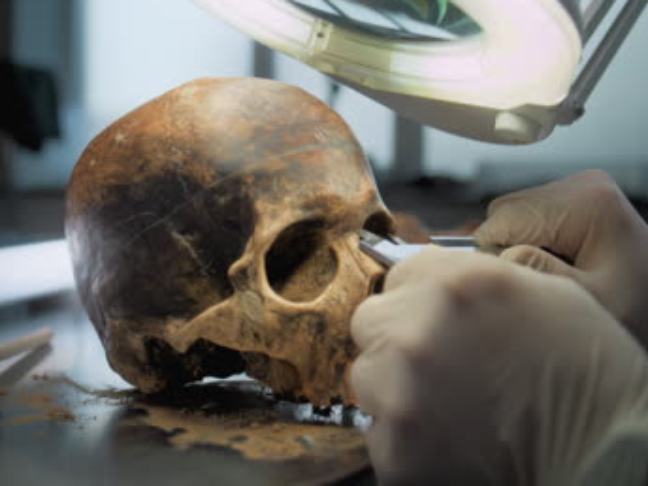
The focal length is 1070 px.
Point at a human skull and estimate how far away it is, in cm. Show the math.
Location: (225, 240)
Opposite edges: (153, 100), (315, 402)
Size in pixels = √((315 − 153)² + (402 − 100)²) = 343 px
True size ≈ 17.9 cm
Distance = focal length × true size / size in pixels = 1070 × 17.9 / 343 = 55.8 cm
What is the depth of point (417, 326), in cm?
44.2
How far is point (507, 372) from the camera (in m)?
0.43
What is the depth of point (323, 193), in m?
0.55
